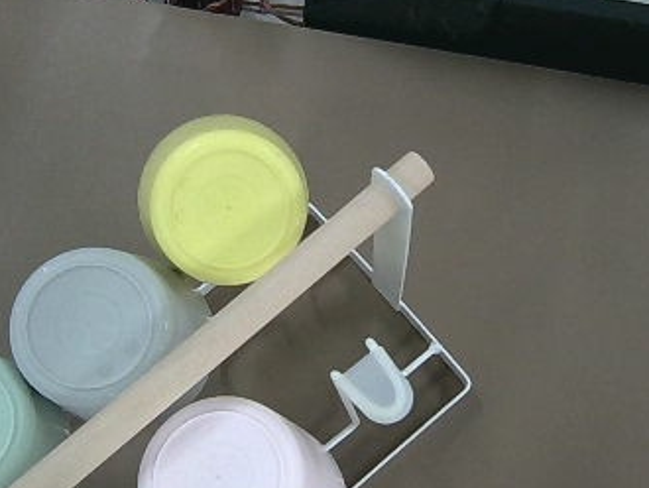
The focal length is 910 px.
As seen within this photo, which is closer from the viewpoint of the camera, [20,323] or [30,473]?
[30,473]

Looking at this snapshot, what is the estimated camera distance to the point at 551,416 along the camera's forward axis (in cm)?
46.3

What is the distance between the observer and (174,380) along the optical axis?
0.301 meters

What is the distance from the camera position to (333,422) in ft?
1.530

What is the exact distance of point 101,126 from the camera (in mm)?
513

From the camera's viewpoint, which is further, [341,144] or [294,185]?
[341,144]

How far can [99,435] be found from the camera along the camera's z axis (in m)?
0.295

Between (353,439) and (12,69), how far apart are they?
283mm

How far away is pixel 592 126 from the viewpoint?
50.7 centimetres

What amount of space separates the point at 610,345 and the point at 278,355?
0.565 ft

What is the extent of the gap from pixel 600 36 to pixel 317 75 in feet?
0.506

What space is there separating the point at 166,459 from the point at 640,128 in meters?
0.331

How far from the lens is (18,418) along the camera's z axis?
0.316m

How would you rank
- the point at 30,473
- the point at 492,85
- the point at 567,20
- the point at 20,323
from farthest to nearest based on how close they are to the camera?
the point at 492,85 → the point at 567,20 → the point at 20,323 → the point at 30,473

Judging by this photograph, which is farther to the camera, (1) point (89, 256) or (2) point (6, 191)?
(2) point (6, 191)

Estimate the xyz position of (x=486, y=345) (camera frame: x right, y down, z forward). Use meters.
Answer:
(0.084, 0.053, 0.474)

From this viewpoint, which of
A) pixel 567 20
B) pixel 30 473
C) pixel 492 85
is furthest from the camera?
pixel 492 85

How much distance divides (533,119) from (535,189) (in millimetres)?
42

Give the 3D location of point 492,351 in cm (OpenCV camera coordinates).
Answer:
(8.7, 5.6, 47.3)

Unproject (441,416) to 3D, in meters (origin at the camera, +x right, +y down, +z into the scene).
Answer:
(0.060, 0.088, 0.464)

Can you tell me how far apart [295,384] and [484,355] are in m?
0.099

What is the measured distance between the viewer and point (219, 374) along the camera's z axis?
476 mm

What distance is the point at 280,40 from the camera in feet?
1.723
